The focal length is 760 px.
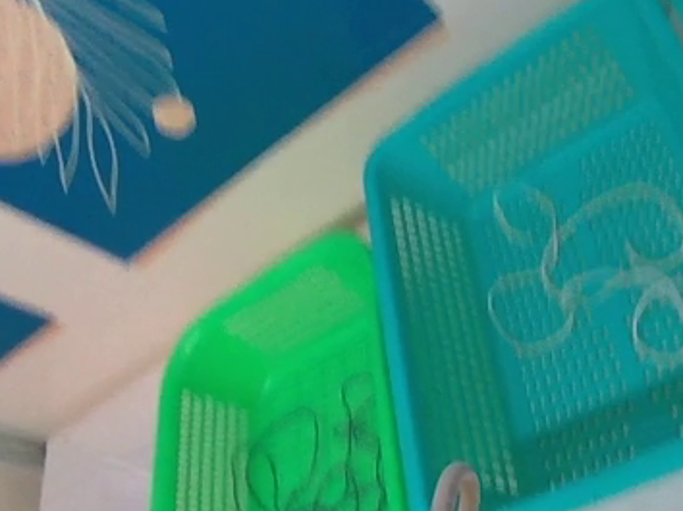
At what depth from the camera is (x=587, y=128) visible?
61.0 cm

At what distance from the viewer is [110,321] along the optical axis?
887 millimetres

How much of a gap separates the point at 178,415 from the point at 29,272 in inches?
9.31

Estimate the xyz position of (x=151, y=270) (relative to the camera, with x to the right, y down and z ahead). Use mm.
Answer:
(-197, 18, 825)

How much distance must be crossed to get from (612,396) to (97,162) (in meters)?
0.485

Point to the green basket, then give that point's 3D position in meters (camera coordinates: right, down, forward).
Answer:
[207,477], at (-0.119, 0.199, 0.686)

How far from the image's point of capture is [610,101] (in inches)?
23.39

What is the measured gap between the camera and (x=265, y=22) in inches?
24.09

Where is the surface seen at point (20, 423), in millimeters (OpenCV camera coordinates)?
(-419, 222, 1038)

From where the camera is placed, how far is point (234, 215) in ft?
2.529

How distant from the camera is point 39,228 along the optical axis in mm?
764

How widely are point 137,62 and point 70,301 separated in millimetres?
327

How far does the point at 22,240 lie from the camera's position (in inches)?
30.46

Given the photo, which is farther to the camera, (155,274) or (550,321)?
(155,274)

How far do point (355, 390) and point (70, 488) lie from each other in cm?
47.3

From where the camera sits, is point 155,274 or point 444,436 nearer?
point 444,436

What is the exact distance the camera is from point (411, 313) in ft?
1.821

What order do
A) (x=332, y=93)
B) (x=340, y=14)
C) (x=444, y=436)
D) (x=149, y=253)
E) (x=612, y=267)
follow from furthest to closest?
(x=149, y=253)
(x=332, y=93)
(x=340, y=14)
(x=612, y=267)
(x=444, y=436)
